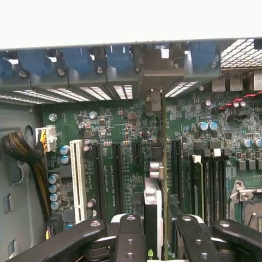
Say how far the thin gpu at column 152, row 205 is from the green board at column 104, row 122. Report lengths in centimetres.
11.9 cm

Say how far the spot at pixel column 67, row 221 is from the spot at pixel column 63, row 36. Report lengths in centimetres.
20.4 cm

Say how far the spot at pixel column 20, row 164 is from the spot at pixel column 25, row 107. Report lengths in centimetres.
5.7 cm

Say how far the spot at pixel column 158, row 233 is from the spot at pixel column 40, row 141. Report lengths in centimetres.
12.6 cm

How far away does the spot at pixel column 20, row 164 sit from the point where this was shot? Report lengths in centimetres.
18.2 cm

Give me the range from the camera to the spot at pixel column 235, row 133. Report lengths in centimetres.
22.4 cm

